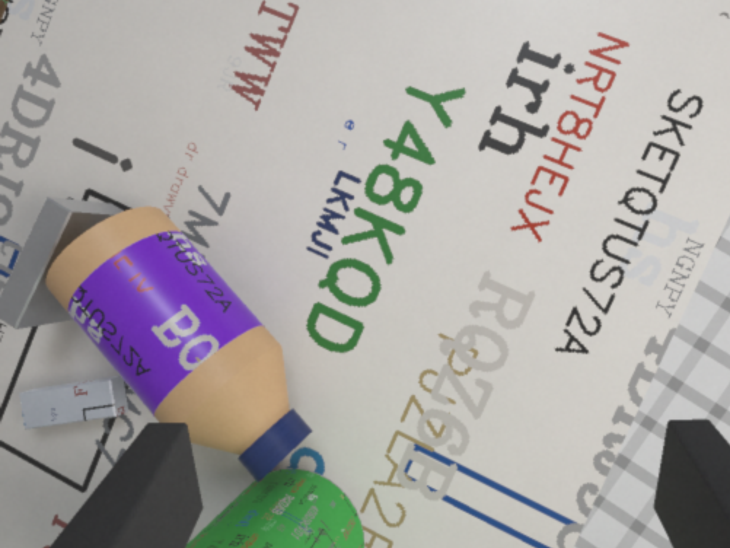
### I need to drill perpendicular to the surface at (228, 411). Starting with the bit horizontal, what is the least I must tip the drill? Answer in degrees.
Approx. 54 degrees.

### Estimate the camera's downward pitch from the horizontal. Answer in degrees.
Approx. 76 degrees.

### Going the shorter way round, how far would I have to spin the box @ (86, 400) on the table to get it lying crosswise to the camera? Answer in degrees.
Approx. 10 degrees.

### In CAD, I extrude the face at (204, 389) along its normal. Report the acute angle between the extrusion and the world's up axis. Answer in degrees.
Approx. 15 degrees.

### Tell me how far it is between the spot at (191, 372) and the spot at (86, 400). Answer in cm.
Approx. 9.6 centimetres.

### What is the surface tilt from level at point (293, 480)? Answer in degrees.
Approx. 90 degrees.

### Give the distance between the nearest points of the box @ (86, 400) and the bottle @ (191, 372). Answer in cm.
Approx. 2.7 centimetres.

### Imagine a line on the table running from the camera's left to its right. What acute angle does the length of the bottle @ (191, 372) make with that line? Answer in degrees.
Approx. 46 degrees.

